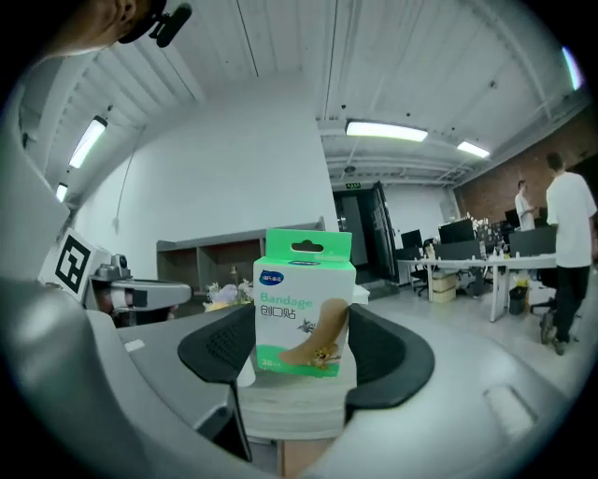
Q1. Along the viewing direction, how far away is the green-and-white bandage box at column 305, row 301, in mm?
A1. Around 84 mm.

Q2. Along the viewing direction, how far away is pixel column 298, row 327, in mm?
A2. Around 87 mm.

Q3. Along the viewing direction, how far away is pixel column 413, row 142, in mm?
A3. Around 1866 mm.

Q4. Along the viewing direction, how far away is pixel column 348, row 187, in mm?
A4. Around 2739 mm.

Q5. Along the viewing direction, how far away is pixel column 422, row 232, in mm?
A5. Around 3060 mm.

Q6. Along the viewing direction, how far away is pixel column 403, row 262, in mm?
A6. Around 2723 mm.

